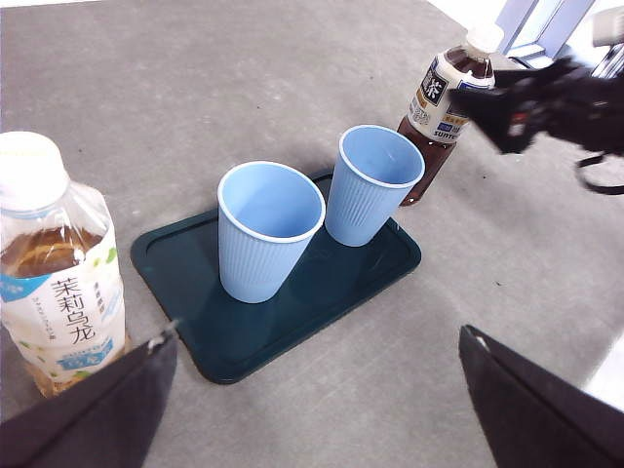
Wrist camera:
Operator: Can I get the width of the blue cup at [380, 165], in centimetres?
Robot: 7.4
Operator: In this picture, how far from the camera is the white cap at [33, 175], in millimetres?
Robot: 177
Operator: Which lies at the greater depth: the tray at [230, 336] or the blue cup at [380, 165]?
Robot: blue cup
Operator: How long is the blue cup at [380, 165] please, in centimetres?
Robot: 11.9
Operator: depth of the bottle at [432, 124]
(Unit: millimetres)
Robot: 457
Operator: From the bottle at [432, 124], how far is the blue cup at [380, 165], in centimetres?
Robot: 6.8
